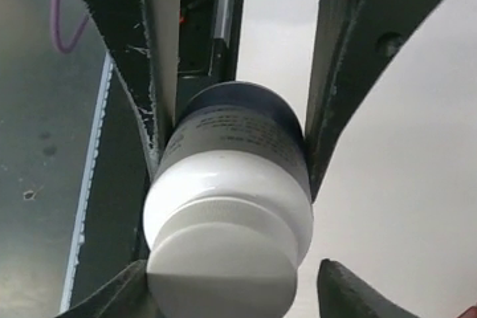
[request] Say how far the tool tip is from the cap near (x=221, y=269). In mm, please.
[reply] Approximately 20 mm.
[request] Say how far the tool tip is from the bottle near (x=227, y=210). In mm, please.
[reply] Approximately 29 mm.
